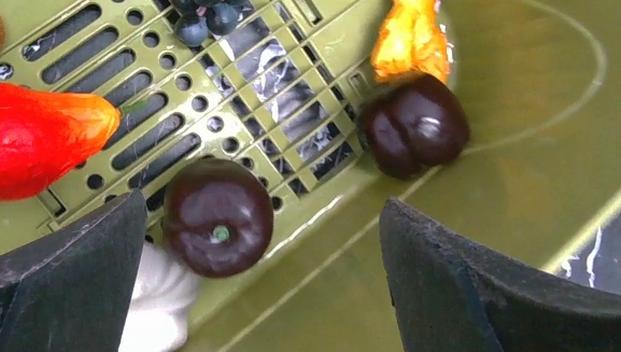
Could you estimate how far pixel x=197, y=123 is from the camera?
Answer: 282 mm
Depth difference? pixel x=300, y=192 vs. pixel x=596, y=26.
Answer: 75 mm
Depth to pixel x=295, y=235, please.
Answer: 308 mm
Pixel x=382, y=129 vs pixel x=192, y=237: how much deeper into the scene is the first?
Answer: 40 mm
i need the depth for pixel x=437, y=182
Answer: 278 mm
